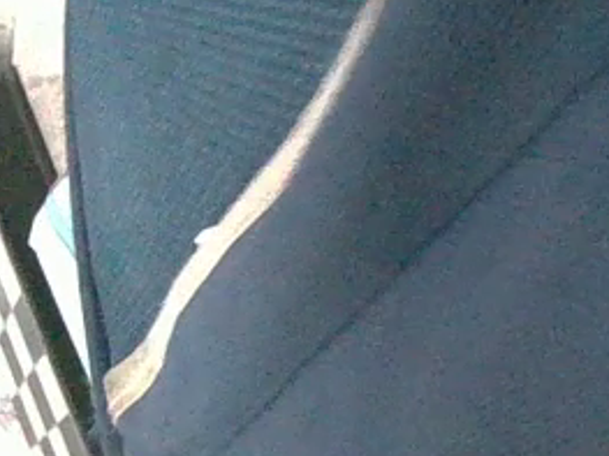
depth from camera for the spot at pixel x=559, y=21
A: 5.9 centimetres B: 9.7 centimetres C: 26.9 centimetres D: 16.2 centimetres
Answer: B
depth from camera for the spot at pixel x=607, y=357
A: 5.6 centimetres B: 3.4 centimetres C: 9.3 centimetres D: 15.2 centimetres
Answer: C
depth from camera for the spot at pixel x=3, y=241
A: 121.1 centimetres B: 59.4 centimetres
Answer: B
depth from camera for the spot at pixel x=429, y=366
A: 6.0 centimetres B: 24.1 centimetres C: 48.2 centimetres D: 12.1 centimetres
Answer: D
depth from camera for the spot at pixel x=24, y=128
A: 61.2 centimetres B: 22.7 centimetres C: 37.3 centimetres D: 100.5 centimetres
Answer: A
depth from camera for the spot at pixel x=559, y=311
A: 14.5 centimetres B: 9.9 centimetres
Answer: B
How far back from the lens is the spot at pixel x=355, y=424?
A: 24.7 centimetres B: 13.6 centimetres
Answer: B
